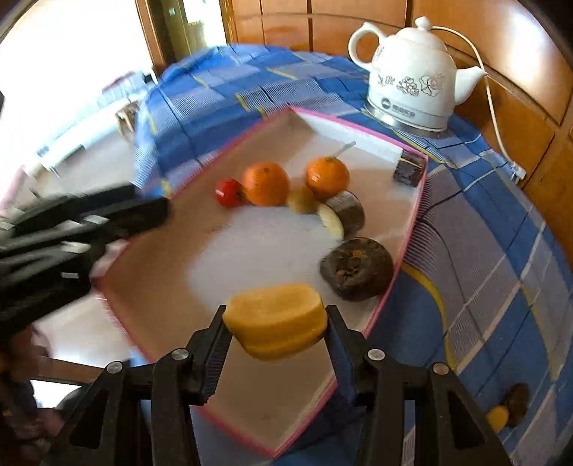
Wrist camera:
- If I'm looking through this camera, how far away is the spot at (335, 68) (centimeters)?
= 48.2
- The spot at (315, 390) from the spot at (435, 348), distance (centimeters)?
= 8.6
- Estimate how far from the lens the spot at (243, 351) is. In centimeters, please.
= 13.6
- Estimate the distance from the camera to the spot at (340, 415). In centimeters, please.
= 10.4
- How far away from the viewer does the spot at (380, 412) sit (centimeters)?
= 4.4
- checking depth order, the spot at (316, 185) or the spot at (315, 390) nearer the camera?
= spot at (315, 390)
